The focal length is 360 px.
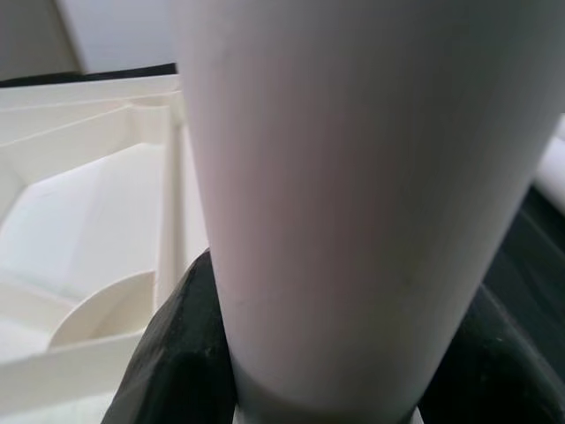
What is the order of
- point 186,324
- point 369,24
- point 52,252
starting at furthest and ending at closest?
point 52,252, point 186,324, point 369,24

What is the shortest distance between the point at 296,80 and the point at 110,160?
26.3cm

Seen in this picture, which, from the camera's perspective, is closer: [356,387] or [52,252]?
[356,387]

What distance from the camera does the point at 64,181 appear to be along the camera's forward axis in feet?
0.829

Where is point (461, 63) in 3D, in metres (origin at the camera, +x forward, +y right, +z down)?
(0.039, 0.020, -0.016)

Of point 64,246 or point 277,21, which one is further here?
point 64,246

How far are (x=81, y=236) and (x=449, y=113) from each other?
217mm

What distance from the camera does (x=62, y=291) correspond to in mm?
168

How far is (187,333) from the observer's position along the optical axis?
56 mm

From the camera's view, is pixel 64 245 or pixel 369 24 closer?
pixel 369 24

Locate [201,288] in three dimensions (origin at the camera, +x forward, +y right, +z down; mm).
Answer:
(64, -14, 14)

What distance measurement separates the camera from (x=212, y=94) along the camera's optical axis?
0.047 m

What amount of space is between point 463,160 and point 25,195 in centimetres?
27.8

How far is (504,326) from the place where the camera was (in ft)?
0.190

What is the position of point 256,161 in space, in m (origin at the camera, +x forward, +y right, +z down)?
(0.047, -0.003, -0.006)

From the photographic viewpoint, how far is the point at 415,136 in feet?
0.138

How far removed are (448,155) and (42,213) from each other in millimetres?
251

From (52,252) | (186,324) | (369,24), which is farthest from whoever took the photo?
(52,252)

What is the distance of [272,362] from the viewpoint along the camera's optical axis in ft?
0.180

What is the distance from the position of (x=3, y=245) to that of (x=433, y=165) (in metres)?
0.240

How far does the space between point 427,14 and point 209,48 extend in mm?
25

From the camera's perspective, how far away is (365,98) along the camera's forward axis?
0.131 ft

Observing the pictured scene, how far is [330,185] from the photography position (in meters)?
0.046
